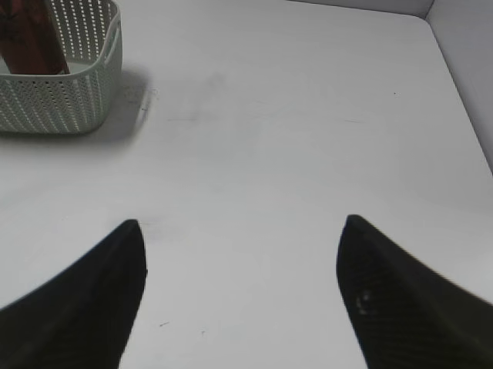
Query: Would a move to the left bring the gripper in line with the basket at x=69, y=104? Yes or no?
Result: Yes
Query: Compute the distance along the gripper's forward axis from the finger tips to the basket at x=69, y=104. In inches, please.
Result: That'd be 9.8in.
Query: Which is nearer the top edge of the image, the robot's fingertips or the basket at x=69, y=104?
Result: The basket at x=69, y=104 is nearer the top of the image than the robot's fingertips.
